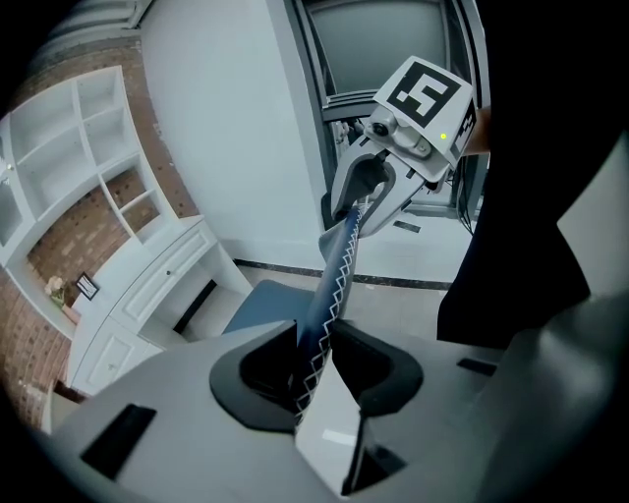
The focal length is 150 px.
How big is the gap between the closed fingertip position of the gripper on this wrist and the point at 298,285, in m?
1.083

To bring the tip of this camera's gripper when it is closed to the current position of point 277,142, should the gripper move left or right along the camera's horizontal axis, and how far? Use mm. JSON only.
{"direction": "left", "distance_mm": 169}

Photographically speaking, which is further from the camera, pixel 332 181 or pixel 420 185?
pixel 332 181

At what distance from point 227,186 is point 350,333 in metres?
1.077

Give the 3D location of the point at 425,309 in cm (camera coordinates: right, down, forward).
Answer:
(71.4, 38.5, 77.3)

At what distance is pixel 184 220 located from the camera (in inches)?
27.18

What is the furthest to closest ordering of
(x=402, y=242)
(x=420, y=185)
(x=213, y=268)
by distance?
1. (x=213, y=268)
2. (x=402, y=242)
3. (x=420, y=185)

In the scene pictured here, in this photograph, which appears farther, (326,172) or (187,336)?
(187,336)

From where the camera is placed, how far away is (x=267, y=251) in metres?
1.164

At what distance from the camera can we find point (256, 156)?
0.666 m

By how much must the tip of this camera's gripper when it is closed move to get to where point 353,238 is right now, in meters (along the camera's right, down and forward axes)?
(0.034, -0.065, 0.038)

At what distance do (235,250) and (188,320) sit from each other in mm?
809

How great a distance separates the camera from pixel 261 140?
0.601 meters

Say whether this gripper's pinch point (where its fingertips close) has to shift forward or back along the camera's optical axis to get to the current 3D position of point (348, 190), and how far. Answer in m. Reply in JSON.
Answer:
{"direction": "forward", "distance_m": 0.069}

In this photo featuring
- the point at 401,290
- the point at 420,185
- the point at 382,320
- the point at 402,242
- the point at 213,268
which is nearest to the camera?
the point at 420,185

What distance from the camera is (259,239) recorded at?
1.101 metres

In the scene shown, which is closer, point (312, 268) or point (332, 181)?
point (332, 181)

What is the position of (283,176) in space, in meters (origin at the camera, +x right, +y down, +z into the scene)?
(-0.147, -0.371, 0.700)

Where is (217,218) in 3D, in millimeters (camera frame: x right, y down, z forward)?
(-802, -262, 1118)

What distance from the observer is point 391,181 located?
14.3 cm

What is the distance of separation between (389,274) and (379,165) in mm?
898

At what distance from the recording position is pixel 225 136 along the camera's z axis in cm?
62.2

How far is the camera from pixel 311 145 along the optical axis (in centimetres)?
65.5

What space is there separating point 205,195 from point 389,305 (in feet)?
5.118

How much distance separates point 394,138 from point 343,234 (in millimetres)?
113

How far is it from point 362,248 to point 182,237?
93.7 centimetres

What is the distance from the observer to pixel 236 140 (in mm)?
630
